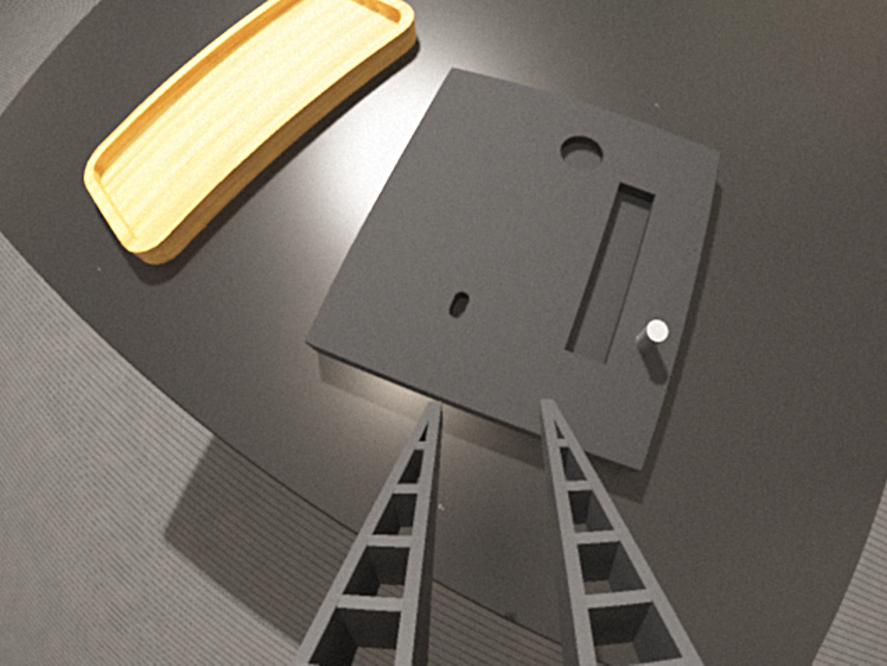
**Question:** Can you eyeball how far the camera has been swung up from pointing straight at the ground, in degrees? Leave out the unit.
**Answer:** 17

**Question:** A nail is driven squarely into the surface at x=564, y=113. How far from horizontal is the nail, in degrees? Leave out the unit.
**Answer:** 90

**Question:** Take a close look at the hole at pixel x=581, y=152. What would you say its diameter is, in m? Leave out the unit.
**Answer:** 0.027

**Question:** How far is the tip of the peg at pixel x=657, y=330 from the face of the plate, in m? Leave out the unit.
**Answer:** 0.023

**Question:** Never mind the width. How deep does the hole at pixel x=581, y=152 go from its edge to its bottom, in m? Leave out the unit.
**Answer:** 0.008

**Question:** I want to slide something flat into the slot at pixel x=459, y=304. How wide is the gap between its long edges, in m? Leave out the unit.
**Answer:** 0.009

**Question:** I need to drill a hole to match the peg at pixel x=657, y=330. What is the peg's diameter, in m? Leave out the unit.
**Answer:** 0.011

